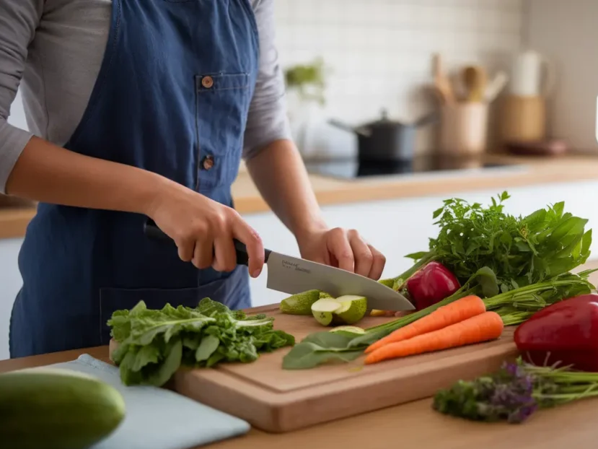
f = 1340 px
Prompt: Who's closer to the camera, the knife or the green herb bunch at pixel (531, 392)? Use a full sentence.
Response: Of the knife and the green herb bunch at pixel (531, 392), the camera is closer to the green herb bunch.

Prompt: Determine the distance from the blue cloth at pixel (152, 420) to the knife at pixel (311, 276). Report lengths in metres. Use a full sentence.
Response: The straight-line distance between the blue cloth at pixel (152, 420) and the knife at pixel (311, 276) is 0.36 m.

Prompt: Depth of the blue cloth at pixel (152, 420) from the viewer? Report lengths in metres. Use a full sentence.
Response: The blue cloth at pixel (152, 420) is at a depth of 1.30 m.

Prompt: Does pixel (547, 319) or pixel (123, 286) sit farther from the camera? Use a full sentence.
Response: Checking pixel (547, 319) against pixel (123, 286), the farther from the camera turns out to be pixel (123, 286).

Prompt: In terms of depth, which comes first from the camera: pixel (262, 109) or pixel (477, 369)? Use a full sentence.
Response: In the comparison between pixel (262, 109) and pixel (477, 369), the closer to the camera is pixel (477, 369).

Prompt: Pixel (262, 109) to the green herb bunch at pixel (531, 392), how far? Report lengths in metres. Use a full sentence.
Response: The actual distance between pixel (262, 109) and the green herb bunch at pixel (531, 392) is close to 0.75 m.

